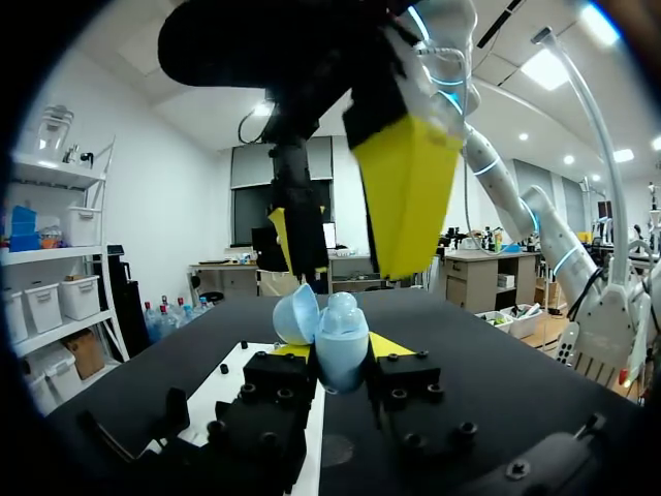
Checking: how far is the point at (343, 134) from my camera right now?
Roughly 275 cm.
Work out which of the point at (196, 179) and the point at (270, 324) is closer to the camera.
The point at (270, 324).
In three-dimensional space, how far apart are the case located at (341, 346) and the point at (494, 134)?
Roughly 351 cm.
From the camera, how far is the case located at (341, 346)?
Roughly 8 cm.
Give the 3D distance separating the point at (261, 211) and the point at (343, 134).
Roughly 160 cm.
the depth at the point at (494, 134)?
Roughly 220 cm.
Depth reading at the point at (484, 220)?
Roughly 262 cm.
